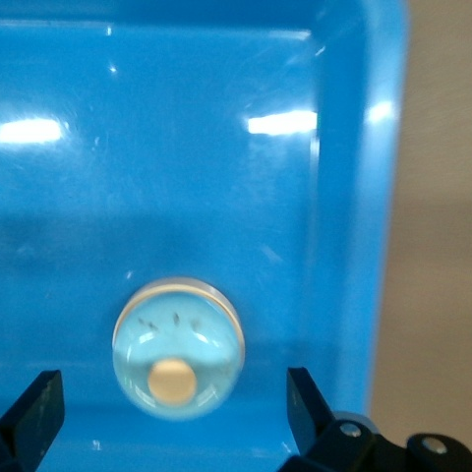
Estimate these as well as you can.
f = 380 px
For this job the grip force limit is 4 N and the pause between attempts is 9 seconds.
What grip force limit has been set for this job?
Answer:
The grip force limit is 4 N.
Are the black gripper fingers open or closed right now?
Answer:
Open
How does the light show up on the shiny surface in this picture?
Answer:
Overhead light leaves bright white reflections on the glossy blue plastic.
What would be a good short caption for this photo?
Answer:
Round pale-blue object in a blue tray
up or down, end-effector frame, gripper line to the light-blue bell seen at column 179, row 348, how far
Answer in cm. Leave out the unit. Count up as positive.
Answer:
1.2
